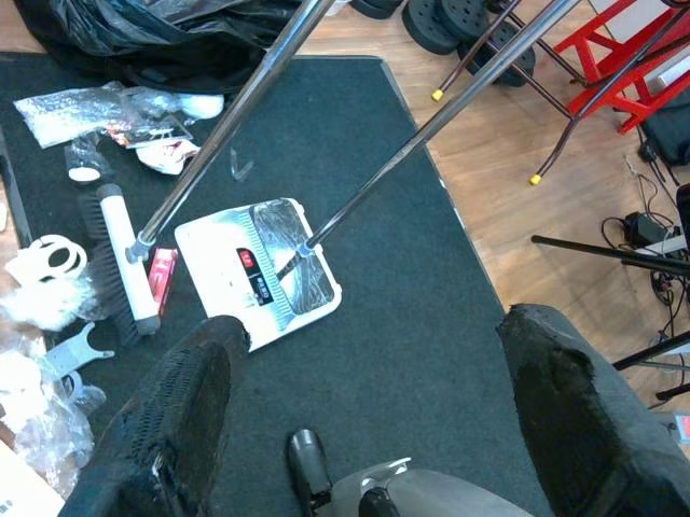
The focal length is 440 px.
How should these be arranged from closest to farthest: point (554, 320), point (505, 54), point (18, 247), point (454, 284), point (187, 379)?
1. point (187, 379)
2. point (554, 320)
3. point (505, 54)
4. point (18, 247)
5. point (454, 284)

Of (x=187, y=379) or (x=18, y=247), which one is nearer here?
(x=187, y=379)

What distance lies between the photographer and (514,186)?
1.349m

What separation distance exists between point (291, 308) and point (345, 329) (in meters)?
0.166

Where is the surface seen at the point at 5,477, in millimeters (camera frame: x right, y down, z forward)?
(-451, 289, 569)

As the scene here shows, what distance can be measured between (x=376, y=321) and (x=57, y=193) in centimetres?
63.8

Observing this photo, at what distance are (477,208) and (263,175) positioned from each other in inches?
24.46

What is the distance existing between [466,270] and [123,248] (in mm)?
787

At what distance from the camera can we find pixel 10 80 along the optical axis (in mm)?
757

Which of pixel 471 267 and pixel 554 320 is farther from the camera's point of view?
pixel 471 267

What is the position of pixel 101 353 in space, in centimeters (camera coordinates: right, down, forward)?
(-38.8, 15.2, 67.5)

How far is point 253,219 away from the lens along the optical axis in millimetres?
804

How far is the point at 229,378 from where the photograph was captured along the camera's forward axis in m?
0.089

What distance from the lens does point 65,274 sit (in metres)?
0.679

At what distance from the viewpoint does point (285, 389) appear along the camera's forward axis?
0.805 meters

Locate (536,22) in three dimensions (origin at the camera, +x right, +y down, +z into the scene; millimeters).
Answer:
(169, -215, 399)

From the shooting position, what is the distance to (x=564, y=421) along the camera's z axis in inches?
2.88

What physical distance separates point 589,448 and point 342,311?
85.0 cm

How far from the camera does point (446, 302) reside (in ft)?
3.446

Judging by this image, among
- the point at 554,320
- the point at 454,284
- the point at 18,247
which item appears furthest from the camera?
the point at 454,284

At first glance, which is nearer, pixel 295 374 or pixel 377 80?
pixel 295 374

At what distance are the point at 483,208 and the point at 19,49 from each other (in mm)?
1106

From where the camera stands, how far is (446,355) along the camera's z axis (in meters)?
0.999
